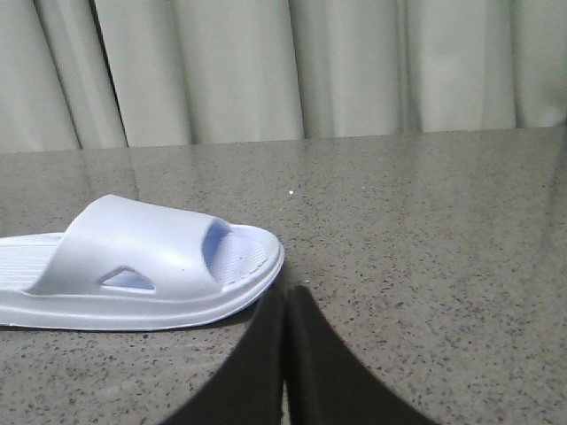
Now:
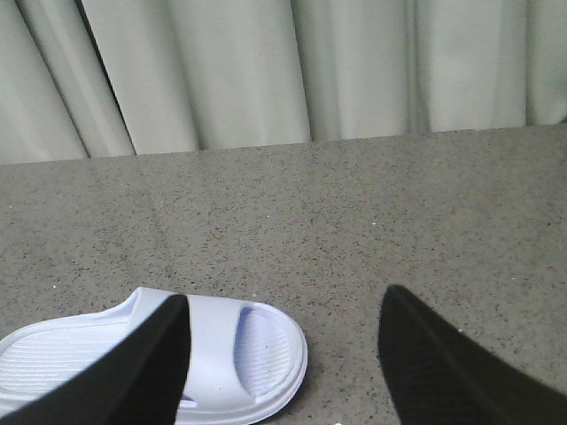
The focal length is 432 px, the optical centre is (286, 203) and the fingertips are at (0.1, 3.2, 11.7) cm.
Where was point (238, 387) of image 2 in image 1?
[204, 271]
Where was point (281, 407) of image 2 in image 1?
[250, 301]
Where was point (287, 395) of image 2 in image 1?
[258, 286]
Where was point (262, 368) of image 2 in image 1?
[234, 273]
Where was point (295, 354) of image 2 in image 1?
[270, 251]
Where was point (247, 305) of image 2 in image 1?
[223, 224]
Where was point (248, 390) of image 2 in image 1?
[215, 278]
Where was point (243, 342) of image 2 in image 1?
[216, 257]
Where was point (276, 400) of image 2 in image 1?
[246, 291]
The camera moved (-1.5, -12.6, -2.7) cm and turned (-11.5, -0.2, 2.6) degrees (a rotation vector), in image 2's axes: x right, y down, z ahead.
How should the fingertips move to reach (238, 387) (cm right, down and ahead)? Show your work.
In image 1: (204, 271)
Lens distortion: small
With the camera's turn undone = (204, 271) rotated by (11.5, 0.2, -2.6) degrees = (208, 187)
Shift in y = 187 - 387 = -200 px
Pixels from centre = 187 - 203 = -16 px
Depth = (focal length * move down - pixels from centre * move ahead) / shift = (432 * (-12.6) - (-16) * (-2.7)) / (-200) = (-5443.2 - 43.2) / (-200) = -5486.4 / (-200) = 27.4 cm
Right of the camera = (x - centre x) * depth / focal length = (238 - 286) * 27.4 / 432 = -3.0 cm
Down from the camera = (y - centre y) * depth / focal length = (387 - 203) * 27.4 / 432 = 11.7 cm
Offset = (right, down, depth) - fingertips = (-3.0, 11.7, 27.4) - (0.1, 3.2, 11.7) = (-3.1, 8.5, 15.7) cm
Between the fingers? no
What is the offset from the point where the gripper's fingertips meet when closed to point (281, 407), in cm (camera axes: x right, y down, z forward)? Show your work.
In image 1: (250, 301)
Lens distortion: small
With the camera's turn undone = (250, 301) rotated by (11.5, 0.2, -2.6) degrees = (255, 214)
Shift in y = 214 - 407 = -193 px
Pixels from centre = 214 - 203 = 11 px
Depth = (focal length * move down - pixels from centre * move ahead) / shift = (432 * (-12.6) - 11 * (-2.7)) / (-193) = (-5443.2 - (-29.7)) / (-193) = -5413.5 / (-193) = 28.0 cm
Right of the camera = (x - centre x) * depth / focal length = (281 - 286) * 28.0 / 432 = -0.3 cm
Down from the camera = (y - centre y) * depth / focal length = (407 - 203) * 28.0 / 432 = 13.2 cm
Offset = (right, down, depth) - fingertips = (-0.3, 13.2, 28.0) - (0.1, 3.2, 11.7) = (-0.4, 10.0, 16.3) cm
Between the fingers? no
